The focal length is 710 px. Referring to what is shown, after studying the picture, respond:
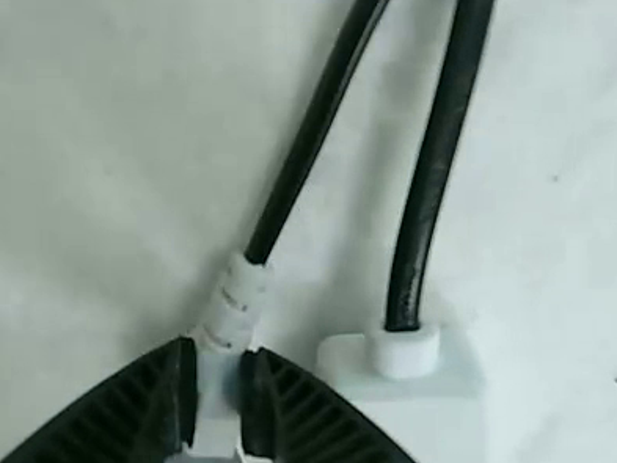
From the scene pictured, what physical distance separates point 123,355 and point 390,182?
0.195ft

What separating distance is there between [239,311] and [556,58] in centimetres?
6.2

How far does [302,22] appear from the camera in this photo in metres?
0.099

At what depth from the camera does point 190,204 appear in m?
0.114

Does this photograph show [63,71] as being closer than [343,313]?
Yes

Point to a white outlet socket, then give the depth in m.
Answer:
(405, 394), 0.123 m

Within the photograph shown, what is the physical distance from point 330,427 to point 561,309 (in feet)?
0.156

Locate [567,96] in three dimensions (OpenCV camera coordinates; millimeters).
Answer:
(36, -19, 106)

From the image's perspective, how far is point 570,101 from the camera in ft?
0.349

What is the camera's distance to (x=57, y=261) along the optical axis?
0.119 m

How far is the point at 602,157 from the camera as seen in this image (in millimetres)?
111

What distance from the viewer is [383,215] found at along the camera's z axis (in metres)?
0.117

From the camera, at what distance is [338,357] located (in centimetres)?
12.8

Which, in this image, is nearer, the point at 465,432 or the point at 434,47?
the point at 434,47

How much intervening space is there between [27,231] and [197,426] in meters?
0.046

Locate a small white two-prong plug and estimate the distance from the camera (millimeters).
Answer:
(211, 440), 127 millimeters

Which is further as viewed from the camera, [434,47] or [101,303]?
[101,303]

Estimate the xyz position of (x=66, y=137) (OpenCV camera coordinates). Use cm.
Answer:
(-3.7, -1.4, 10.6)

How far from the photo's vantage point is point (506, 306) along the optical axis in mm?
127
